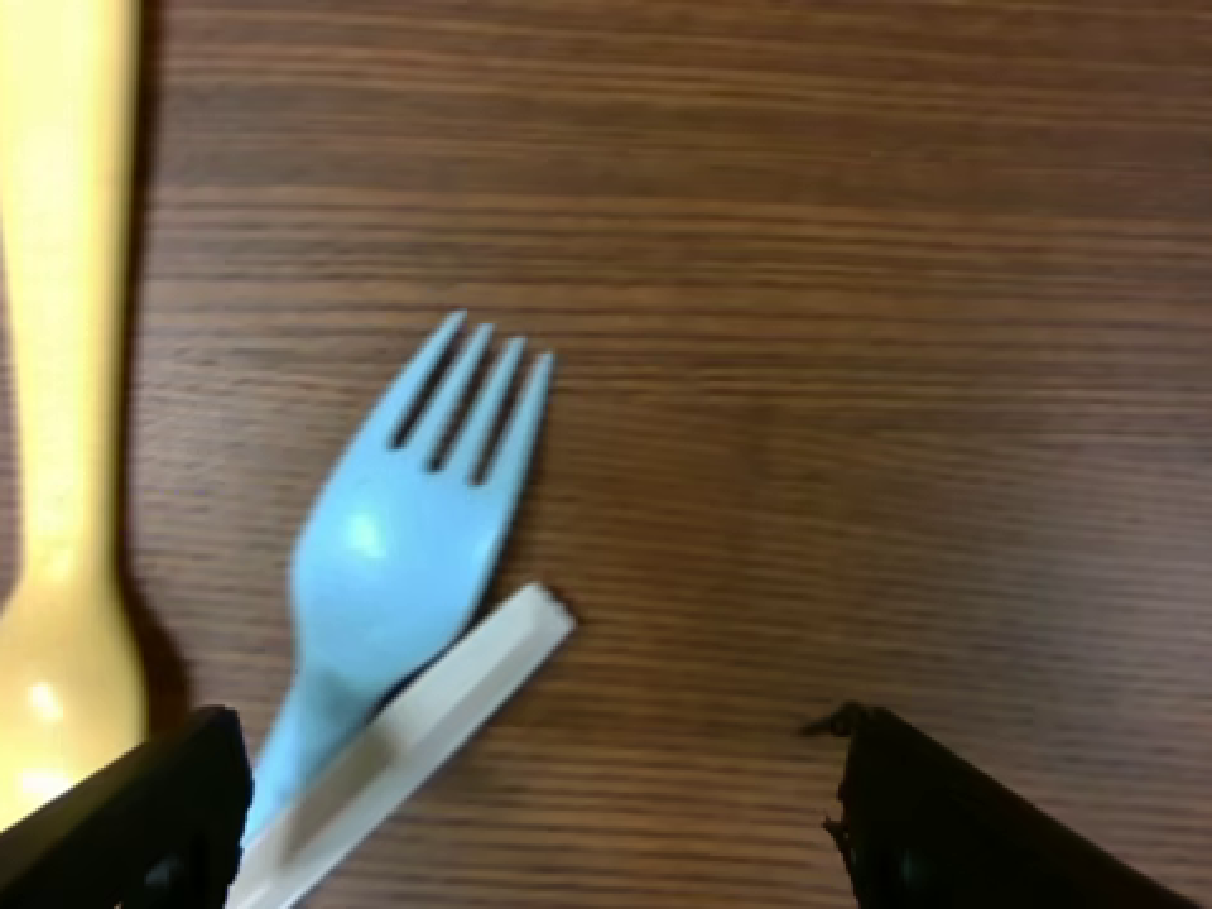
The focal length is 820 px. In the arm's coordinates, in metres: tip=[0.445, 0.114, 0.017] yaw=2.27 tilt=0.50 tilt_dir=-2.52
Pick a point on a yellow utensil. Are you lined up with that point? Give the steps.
Yellow utensil: at (46, 695)
Where the gripper would land: (535, 687)
Gap right in the image ≈ -0.067 m
Gap up in the image ≈ 0.001 m
Image right, in the arm's axes = (cos(yaw), sin(yaw)) = (cos(2.27), sin(2.27)) = (-0.644, 0.765)
Image up, in the arm's axes = (-sin(yaw), cos(yaw)) = (-0.765, -0.644)
Move = gap right * image right + gap up * image up = -0.067 * (-0.644, 0.765) + 0.001 * (-0.765, -0.644) = (0.042, -0.052) m
Target = tip + move = (0.445, 0.114) + (0.042, -0.052) = (0.487, 0.062) m
Distance to move = sqrt(0.042^2 + (-0.052)^2) = 0.067 m
Lined up (within 0.02 m)? 0.067 >= 0.02, so no
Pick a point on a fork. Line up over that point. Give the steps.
Fork: at (405, 531)
Where the gripper would land: (535, 687)
Gap right in the image ≈ -0.019 m
Gap up in the image ≈ 0.024 m
Image right, in the arm's axes = (cos(yaw), sin(yaw)) = (cos(2.27), sin(2.27)) = (-0.644, 0.765)
Image up, in the arm's axes = (-sin(yaw), cos(yaw)) = (-0.765, -0.644)
Move = gap right * image right + gap up * image up = -0.019 * (-0.644, 0.765) + 0.024 * (-0.765, -0.644) = (-0.006, -0.030) m
Target = tip + move = (0.445, 0.114) + (-0.006, -0.030) = (0.439, 0.084) m
Distance to move = sqrt((-0.006)^2 + (-0.030)^2) = 0.031 m
Already lined up (within 0.02 m)? 0.031 >= 0.02, so no
